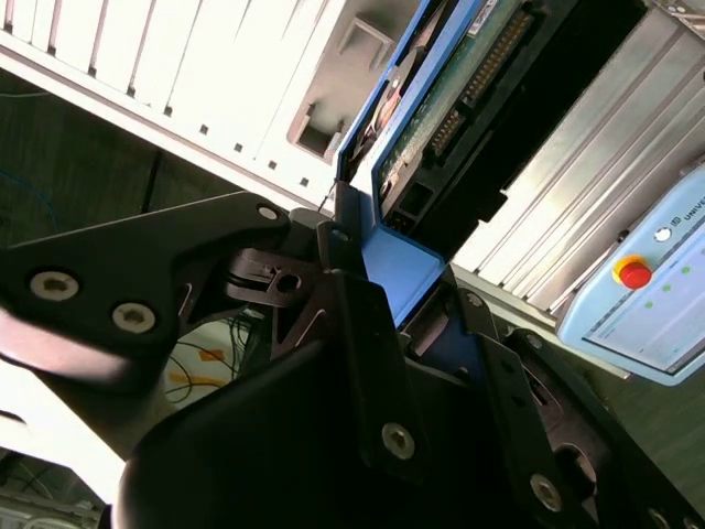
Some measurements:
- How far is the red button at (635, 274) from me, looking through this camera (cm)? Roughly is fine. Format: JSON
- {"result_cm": 47}
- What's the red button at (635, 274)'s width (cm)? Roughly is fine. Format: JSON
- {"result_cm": 3}
